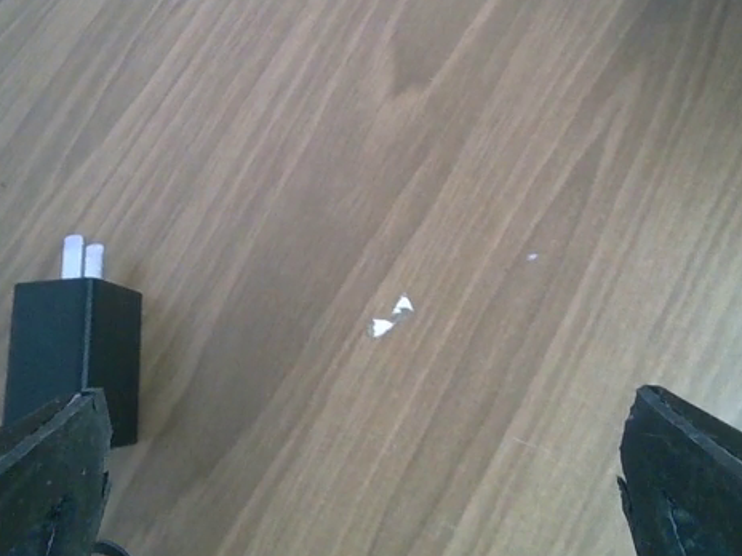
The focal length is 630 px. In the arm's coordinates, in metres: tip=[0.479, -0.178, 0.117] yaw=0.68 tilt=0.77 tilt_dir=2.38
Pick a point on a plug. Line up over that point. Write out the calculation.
Plug: at (74, 342)
Spot straight below the gripper: (404, 421)
Gap right in the picture ≈ -0.089 m
Gap up in the picture ≈ 0.022 m
Picture right, in the arm's axes = (cos(yaw), sin(yaw)) = (cos(0.68), sin(0.68)) = (0.778, 0.629)
Picture up, in the arm's axes = (-sin(yaw), cos(yaw)) = (-0.629, 0.778)
Move = gap right × picture right + gap up × picture up = -0.089 × (0.778, 0.629) + 0.022 × (-0.629, 0.778) = (-0.083, -0.039) m
Goal = tip + move = (0.479, -0.178) + (-0.083, -0.039) = (0.396, -0.217) m
Distance to move = √((-0.083)² + (-0.039)²) = 0.092 m
Lined up already (within 0.02 m)? 0.092 ≥ 0.02, so no
